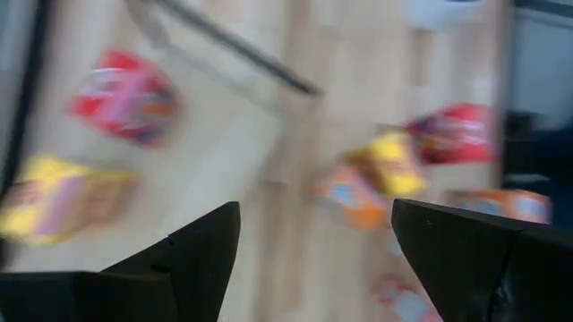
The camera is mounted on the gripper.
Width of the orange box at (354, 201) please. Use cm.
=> About 4.7 cm
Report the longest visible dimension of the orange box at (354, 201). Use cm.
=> About 8.1 cm
